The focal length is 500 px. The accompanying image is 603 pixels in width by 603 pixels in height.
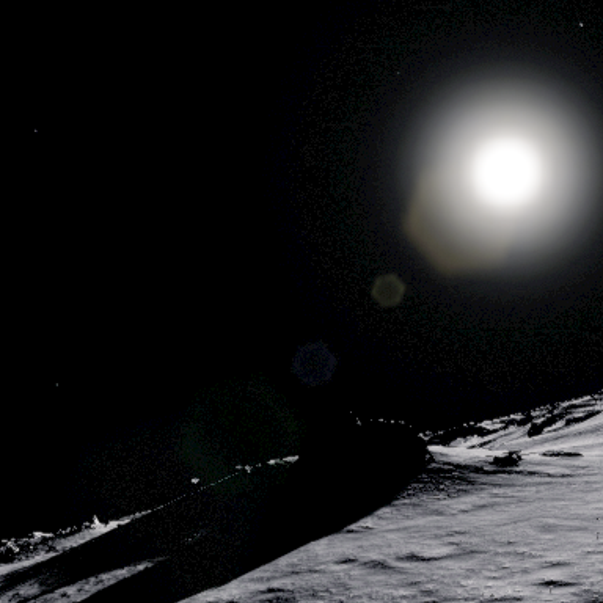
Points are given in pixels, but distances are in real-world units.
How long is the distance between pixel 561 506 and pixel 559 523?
2.14 meters

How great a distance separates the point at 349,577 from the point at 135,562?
1154 centimetres

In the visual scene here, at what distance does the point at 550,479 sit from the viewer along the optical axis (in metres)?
17.8

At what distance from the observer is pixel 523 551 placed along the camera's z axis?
30.2 ft

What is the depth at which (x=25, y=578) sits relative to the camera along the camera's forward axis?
2218cm

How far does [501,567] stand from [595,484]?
9.32 metres

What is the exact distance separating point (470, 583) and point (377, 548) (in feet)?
13.9

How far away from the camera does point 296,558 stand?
12812 mm

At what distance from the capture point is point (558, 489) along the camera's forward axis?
15.6 meters

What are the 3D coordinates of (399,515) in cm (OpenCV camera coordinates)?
(330, 710, 1583)

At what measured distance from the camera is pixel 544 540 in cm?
968

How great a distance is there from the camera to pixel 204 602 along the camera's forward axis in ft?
35.3

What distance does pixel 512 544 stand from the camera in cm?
992

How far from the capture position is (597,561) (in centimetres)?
774

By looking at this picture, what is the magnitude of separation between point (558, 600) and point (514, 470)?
16.0 metres

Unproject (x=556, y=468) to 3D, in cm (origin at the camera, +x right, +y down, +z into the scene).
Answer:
(1123, 742, 2044)

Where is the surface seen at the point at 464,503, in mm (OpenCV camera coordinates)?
(5501, 6822, 15911)

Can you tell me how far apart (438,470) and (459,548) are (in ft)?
41.2
